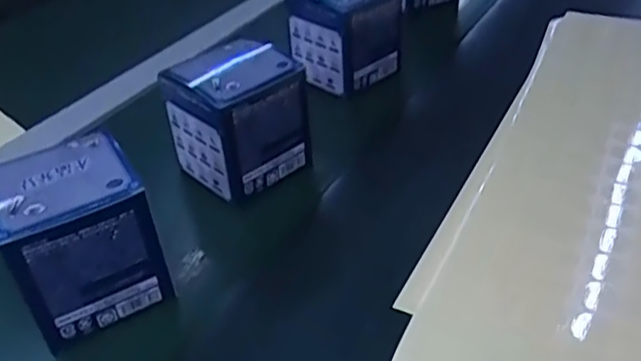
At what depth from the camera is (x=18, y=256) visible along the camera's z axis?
0.334 m

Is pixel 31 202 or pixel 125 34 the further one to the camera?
pixel 125 34

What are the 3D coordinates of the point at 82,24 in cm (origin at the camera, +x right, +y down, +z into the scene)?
(-52.2, -34.1, 136.8)

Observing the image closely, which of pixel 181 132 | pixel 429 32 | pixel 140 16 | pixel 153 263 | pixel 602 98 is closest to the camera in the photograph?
pixel 153 263

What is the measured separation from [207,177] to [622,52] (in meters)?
0.561

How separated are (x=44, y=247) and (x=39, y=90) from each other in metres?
1.194

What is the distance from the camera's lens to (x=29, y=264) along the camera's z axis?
34.0 centimetres

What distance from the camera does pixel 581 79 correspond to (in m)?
0.873

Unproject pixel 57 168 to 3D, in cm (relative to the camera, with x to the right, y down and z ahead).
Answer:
(-15.6, -0.7, 36.9)

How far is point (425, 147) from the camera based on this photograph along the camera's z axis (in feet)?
3.230

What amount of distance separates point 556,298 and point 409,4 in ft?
1.640

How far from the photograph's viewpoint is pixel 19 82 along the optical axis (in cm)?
137.5

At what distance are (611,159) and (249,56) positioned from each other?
2.555 feet

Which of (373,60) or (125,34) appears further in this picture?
(125,34)

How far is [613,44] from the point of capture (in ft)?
2.498

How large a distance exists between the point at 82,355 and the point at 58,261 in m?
0.080

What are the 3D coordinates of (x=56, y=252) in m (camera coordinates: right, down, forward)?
(-0.146, 0.040, 0.344)

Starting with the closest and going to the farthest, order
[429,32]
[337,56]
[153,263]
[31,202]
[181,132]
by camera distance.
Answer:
[31,202]
[153,263]
[181,132]
[337,56]
[429,32]

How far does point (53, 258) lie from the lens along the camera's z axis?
34.5 cm

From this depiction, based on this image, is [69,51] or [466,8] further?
[69,51]

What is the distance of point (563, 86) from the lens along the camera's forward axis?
91.4cm

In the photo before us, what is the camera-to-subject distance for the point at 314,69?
0.612m
